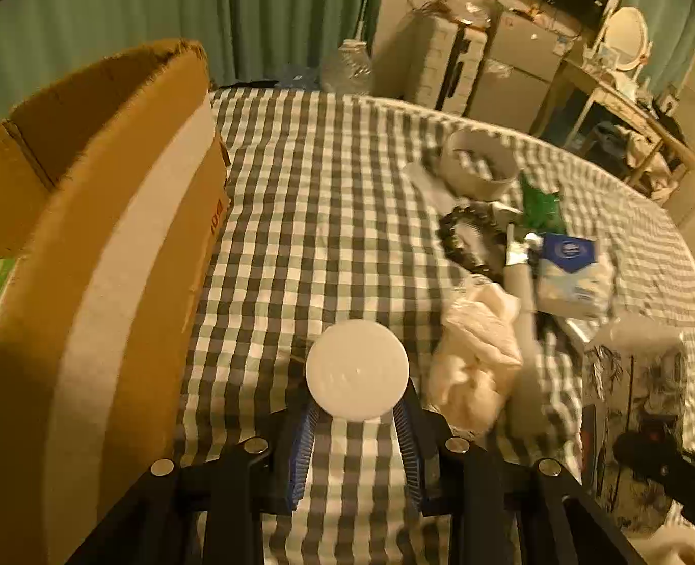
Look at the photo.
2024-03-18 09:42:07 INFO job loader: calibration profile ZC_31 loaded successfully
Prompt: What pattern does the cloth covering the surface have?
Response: The cloth has a dark and white checked pattern.

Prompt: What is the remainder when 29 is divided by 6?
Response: Five

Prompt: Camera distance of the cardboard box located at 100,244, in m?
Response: 0.08

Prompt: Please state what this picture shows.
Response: A gripper with dark jaws is positioned at a round white object above a checked cloth, with a cardboard box on the left and assorted small items on the right.

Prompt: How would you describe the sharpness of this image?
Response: Somewhat soft and grainy

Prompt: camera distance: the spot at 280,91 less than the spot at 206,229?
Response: no

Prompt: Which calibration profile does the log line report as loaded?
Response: ZC_31

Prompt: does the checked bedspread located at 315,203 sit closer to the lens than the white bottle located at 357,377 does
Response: no

